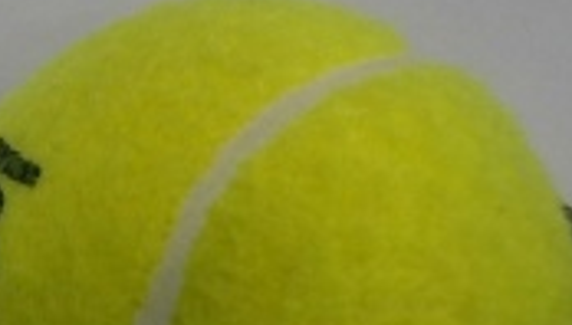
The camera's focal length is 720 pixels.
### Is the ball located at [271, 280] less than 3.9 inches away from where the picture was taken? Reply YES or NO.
YES

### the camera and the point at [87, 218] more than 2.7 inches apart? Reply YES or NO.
NO

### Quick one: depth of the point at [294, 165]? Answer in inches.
1.8 inches

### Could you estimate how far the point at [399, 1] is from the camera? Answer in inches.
6.5 inches

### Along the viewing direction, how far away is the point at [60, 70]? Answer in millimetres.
55 millimetres

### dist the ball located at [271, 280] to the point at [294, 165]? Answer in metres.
0.007 metres

